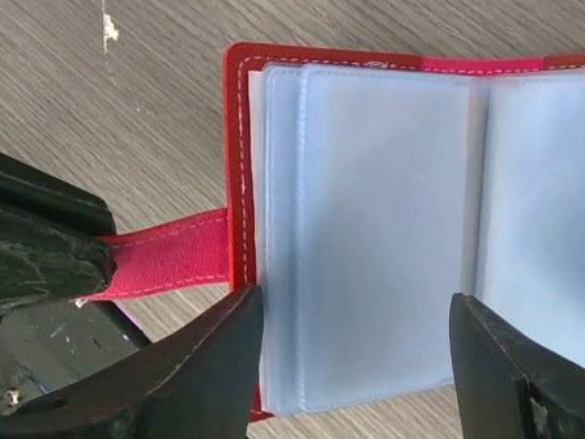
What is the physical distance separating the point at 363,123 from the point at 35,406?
0.327 feet

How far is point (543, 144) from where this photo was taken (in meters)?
0.147

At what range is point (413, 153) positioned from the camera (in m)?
0.153

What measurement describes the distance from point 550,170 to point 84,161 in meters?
0.195

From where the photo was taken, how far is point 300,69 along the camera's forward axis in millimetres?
140

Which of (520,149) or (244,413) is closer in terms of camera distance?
(244,413)

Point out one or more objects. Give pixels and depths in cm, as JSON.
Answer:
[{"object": "red strap", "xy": [178, 254], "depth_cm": 13.9}, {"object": "card holder", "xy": [485, 225], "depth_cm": 16.5}, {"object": "table", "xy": [1, 3], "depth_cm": 26.7}]

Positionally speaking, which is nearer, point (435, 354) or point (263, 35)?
point (435, 354)

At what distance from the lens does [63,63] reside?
255mm

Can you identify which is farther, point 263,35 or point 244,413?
point 263,35

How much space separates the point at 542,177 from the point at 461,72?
0.041 metres

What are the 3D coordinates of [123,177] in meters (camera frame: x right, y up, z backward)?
(-0.070, 0.018, -0.249)

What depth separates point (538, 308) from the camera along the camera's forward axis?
153 millimetres

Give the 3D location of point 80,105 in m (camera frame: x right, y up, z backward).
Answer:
(-0.089, 0.048, -0.254)

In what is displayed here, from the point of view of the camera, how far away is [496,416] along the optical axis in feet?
0.300

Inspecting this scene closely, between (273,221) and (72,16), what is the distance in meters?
0.160

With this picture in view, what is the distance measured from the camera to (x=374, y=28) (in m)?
0.186

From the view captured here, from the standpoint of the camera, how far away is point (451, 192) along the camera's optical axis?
0.160 metres
